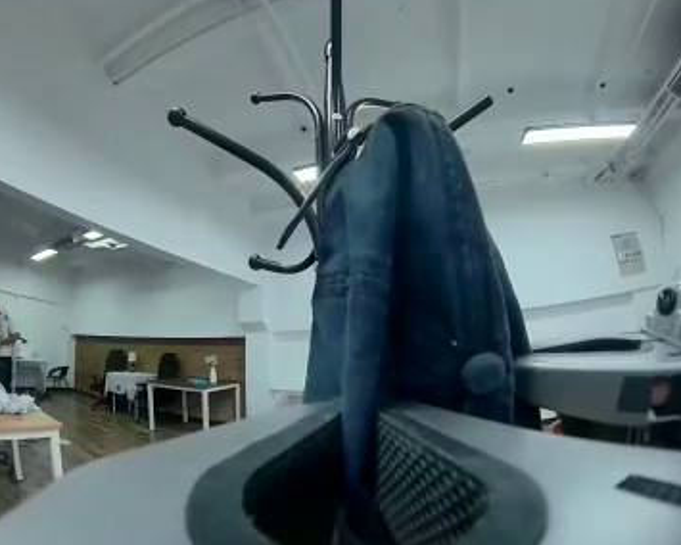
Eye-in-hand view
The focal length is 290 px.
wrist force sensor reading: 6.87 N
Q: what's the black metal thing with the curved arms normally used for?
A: hanging coats and clothes
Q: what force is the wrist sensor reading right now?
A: 6.87 N
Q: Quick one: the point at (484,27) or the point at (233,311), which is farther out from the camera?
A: The point at (233,311).
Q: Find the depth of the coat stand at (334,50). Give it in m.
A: 0.33 m.
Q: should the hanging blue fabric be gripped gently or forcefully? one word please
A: gently
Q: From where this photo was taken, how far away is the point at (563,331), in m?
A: 3.02 m.
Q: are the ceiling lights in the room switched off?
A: no, they're on
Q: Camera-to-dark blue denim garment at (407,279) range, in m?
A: 0.11 m.
